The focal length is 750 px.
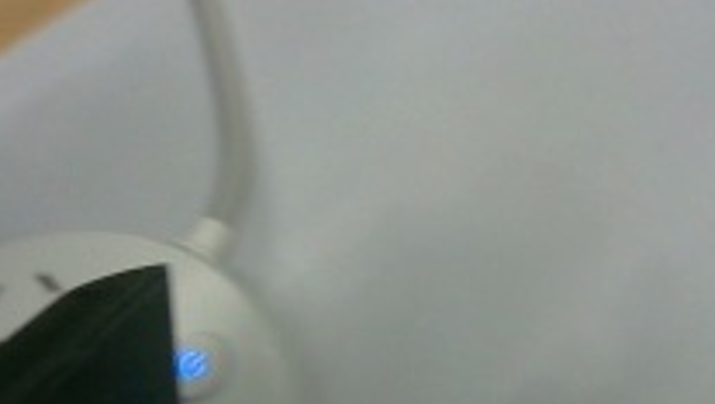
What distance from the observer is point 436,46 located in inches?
9.88

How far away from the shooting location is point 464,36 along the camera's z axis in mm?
252

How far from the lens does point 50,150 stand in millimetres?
247

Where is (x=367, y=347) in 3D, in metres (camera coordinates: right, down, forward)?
(0.003, 0.038, 0.195)

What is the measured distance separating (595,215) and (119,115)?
0.500 feet

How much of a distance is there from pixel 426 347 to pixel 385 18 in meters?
0.121

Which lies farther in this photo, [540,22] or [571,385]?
[540,22]

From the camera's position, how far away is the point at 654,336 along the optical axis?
0.608 ft

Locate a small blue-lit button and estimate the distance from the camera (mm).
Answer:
(195, 367), 166 mm

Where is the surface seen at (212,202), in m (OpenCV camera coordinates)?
(-0.042, 0.001, 0.227)

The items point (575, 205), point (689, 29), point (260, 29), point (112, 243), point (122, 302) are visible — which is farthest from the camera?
point (260, 29)

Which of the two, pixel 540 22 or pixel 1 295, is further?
pixel 540 22

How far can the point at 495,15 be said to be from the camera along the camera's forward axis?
25.5cm

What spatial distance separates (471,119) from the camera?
0.763 feet

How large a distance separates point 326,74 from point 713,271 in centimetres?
13.4

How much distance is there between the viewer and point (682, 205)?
0.206 meters

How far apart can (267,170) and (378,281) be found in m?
0.052

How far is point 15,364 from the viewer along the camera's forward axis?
0.075 metres
